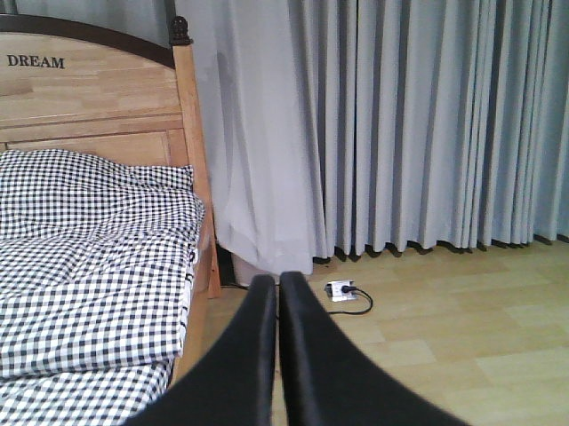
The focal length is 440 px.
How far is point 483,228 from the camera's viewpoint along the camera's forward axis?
2.09 m

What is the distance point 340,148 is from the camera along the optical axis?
6.397ft

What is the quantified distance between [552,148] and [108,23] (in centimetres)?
193.6

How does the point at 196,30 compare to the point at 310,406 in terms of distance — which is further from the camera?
the point at 196,30

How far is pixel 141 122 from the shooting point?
161.8 cm

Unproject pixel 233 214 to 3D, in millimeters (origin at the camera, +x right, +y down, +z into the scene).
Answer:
(-173, 84, 1797)

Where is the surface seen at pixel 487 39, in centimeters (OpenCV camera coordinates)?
(86.6, -63.4, 182.7)

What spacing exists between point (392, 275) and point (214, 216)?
2.731 ft

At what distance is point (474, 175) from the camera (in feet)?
6.57

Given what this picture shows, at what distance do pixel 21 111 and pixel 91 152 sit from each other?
0.26m

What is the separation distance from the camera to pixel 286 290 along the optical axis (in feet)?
0.35

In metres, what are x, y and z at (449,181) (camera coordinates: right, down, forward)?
(0.799, -0.057, 2.047)

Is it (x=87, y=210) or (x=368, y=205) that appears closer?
(x=87, y=210)

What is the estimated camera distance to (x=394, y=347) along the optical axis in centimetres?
152.6

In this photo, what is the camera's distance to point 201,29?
1.67 metres

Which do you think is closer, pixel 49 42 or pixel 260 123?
pixel 49 42

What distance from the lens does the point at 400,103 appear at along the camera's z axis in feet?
6.27

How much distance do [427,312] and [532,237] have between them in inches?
31.20

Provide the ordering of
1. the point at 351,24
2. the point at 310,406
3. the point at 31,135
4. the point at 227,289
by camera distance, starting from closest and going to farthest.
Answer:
the point at 310,406 → the point at 31,135 → the point at 351,24 → the point at 227,289

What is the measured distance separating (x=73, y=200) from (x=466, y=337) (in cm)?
140.1

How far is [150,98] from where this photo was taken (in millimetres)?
1594

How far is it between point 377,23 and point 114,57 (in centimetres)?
103.1

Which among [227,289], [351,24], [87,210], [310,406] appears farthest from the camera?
[227,289]
